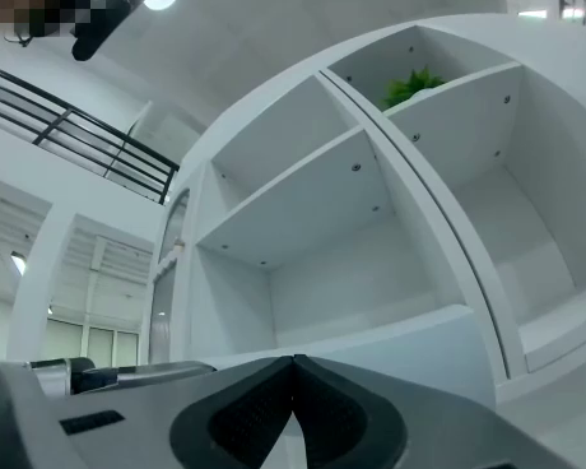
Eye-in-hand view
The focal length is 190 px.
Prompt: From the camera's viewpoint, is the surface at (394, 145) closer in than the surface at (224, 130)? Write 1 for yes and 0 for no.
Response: 1

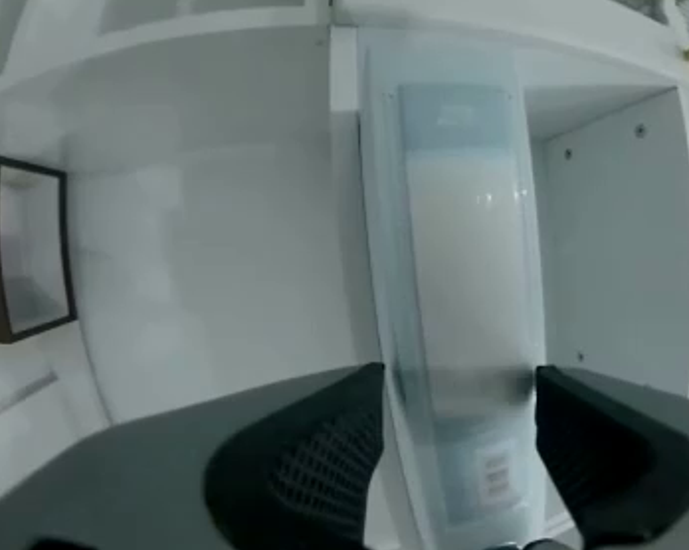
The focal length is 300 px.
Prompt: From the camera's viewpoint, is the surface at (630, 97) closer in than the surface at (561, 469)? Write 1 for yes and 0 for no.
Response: 0

